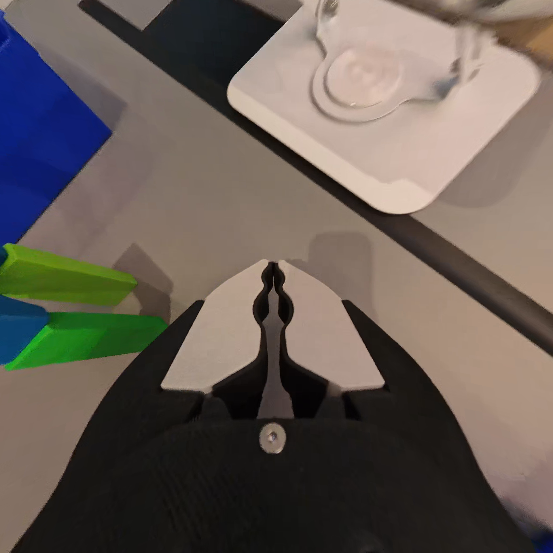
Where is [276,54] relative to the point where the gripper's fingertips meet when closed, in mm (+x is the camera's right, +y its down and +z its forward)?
(1, -215, 87)

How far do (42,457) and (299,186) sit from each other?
1.049 feet

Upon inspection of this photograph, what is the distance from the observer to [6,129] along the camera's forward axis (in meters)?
0.193

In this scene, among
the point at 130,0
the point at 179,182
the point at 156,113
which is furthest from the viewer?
the point at 130,0

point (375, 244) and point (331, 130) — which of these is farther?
point (331, 130)

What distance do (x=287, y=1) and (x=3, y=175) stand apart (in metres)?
0.332

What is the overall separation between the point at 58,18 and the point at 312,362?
564 mm

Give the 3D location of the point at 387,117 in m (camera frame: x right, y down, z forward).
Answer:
(0.094, -0.134, 0.196)

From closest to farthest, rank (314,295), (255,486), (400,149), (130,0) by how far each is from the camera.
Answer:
(255,486)
(314,295)
(400,149)
(130,0)

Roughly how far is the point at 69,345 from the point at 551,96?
37.3 centimetres

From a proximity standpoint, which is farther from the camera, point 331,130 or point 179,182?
point 179,182

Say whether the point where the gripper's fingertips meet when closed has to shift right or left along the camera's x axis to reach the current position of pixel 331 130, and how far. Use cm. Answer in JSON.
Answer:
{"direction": "right", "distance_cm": 5.0}

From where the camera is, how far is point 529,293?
6.06 inches

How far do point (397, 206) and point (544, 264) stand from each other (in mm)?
101

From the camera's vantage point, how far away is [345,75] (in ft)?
0.664

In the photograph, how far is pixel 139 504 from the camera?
0.041 metres

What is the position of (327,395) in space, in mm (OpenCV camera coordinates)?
(14, 33, 65)

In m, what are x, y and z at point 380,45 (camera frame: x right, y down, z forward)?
(0.092, -0.204, 0.205)

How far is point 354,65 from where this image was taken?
20.2 cm

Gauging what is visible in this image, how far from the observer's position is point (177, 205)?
0.223 m

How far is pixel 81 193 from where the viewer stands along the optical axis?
0.823 feet

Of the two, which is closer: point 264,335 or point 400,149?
point 264,335

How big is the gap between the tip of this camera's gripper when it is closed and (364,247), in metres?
0.080

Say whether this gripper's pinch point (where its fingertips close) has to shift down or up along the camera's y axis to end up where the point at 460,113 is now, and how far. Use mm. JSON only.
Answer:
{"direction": "up", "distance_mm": 123}

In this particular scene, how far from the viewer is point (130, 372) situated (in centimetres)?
6.8

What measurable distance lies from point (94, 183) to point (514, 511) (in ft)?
1.395

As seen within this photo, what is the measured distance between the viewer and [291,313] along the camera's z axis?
90mm
